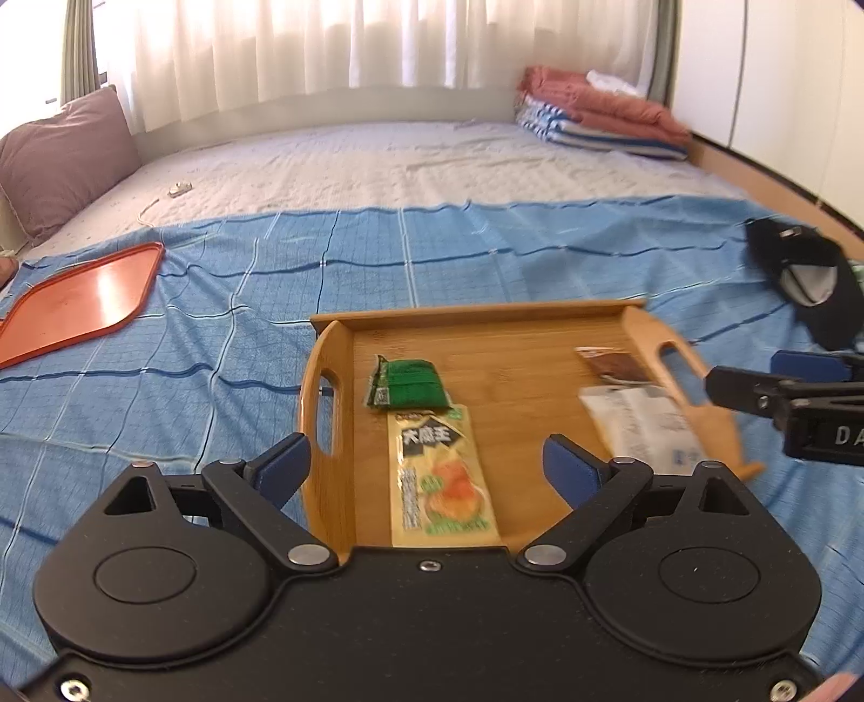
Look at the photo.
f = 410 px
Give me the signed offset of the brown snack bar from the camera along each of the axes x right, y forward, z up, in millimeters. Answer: 167, 343, -24
